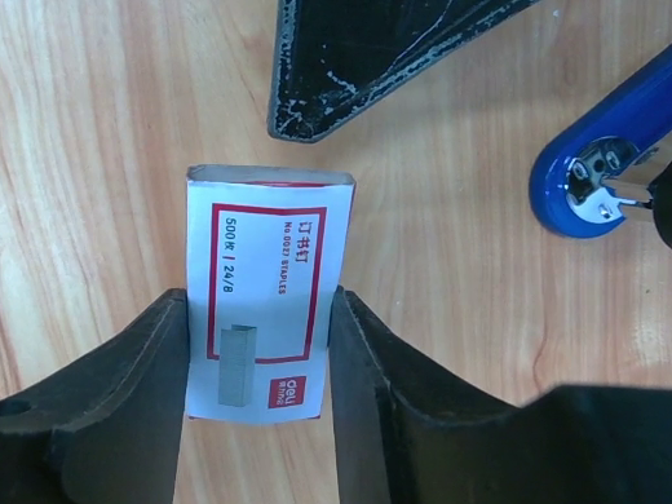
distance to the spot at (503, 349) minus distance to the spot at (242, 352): 7.2 cm
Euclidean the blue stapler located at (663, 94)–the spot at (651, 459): 19.1 cm
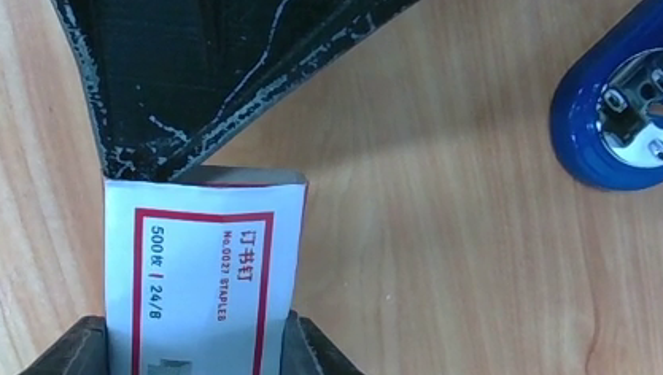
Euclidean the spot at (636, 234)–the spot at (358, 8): 13.4 cm
